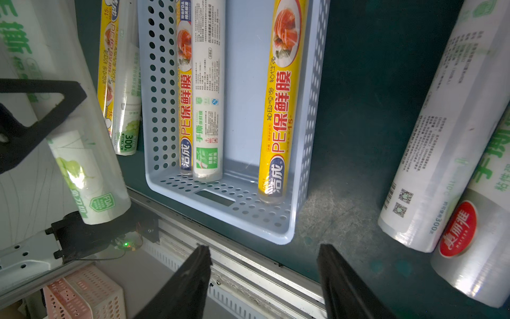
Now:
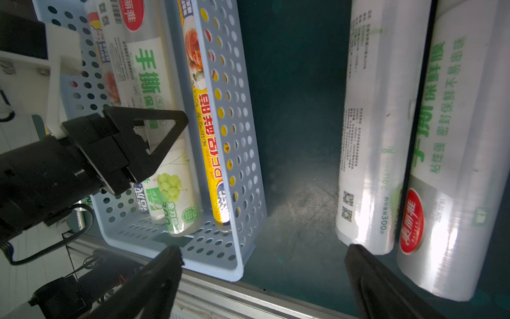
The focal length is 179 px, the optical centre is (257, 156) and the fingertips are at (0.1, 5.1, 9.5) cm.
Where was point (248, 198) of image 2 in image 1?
[301, 177]
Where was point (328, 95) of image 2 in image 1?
[398, 101]
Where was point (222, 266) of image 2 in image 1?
[271, 229]
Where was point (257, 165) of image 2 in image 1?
[311, 150]
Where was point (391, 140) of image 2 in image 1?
[466, 152]
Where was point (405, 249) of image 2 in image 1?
[445, 253]
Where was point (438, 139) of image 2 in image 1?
out of view
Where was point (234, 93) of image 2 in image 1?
[314, 78]
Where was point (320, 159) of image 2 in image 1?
[374, 158]
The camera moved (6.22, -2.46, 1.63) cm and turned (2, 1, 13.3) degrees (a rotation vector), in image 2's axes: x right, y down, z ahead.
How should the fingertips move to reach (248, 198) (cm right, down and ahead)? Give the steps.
In image 1: (301, 177)
Lens distortion: small
Corrected for the turn = (301, 177) rotated by (-2, -1, -13.3) degrees = (302, 173)
Shift in x = 302 - 248 = 54 px
Pixels from centre = 302 - 257 = 45 px
Depth = (focal length * move right - pixels from centre * move ahead) / shift = (179 * 6.22 - 45 * 1.63) / 54 = (1113.38 - 73.35) / 54 = 1040.03 / 54 = 19.3 cm
Right of the camera: about -1.1 cm
Down from the camera: about 4.2 cm
From the fingertips = (right, down, depth) - fingertips = (-1.1, 4.2, 19.3) - (0.1, 5.1, 9.5) = (-1.2, -0.9, 9.8) cm
Would the fingertips close on that exact spot? no
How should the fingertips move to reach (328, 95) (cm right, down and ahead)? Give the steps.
In image 1: (398, 101)
Lens distortion: small
Corrected for the turn = (398, 101) rotated by (-2, -1, -13.3) degrees = (376, 79)
Shift in x = 376 - 328 = 48 px
Pixels from centre = 376 - 257 = 119 px
Depth = (focal length * move right - pixels from centre * move ahead) / shift = (179 * 6.22 - 119 * 1.63) / 48 = (1113.38 - 193.97) / 48 = 919.41 / 48 = 19.2 cm
Right of the camera: about 7.5 cm
Down from the camera: about -6.1 cm
From the fingertips = (right, down, depth) - fingertips = (7.5, -6.1, 19.2) - (0.1, 5.1, 9.5) = (7.4, -11.2, 9.7) cm
Would the fingertips close on that exact spot? no
